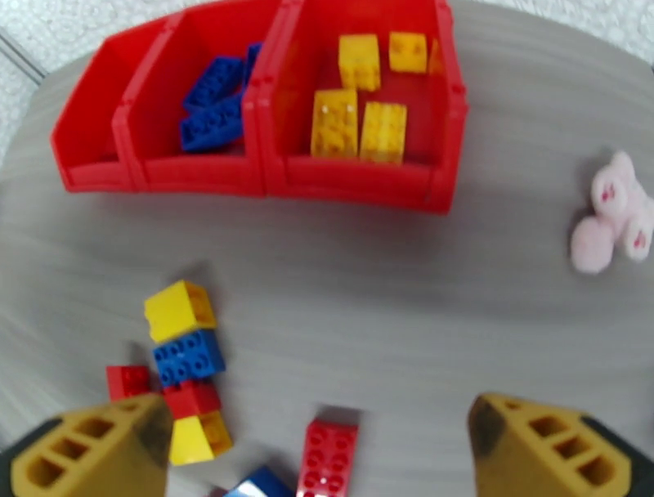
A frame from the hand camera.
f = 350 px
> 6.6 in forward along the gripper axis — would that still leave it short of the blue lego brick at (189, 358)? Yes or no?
no
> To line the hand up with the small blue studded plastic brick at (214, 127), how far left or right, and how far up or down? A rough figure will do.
Roughly 4 in left and 2 in up.
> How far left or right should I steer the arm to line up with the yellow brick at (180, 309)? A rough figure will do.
About 4 in left, I think.
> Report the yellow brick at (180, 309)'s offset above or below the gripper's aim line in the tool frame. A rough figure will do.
Move 2 in down.
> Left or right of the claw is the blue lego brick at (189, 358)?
left
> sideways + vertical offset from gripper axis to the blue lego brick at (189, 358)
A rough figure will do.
Go 4 in left and 3 in down.
